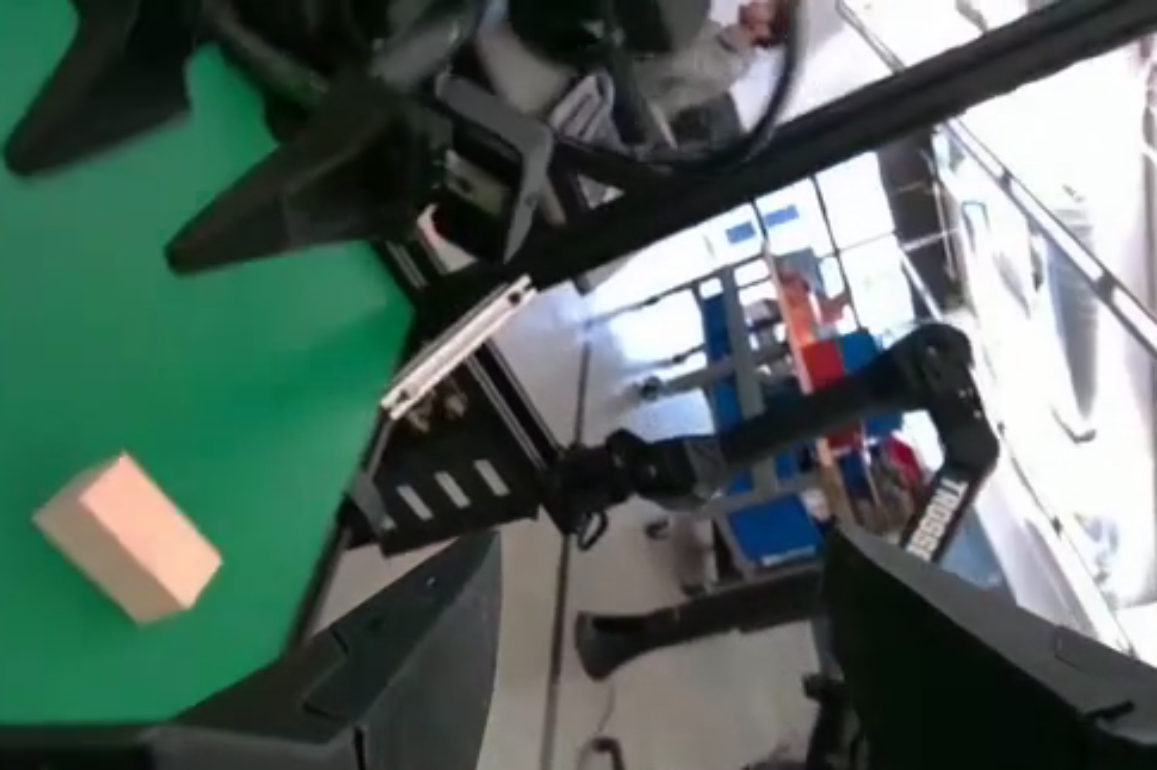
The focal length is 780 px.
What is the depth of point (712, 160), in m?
0.545
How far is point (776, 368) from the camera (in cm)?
361.3
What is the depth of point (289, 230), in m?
0.222
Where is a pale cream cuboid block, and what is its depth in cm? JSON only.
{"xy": [113, 523], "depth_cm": 29.0}
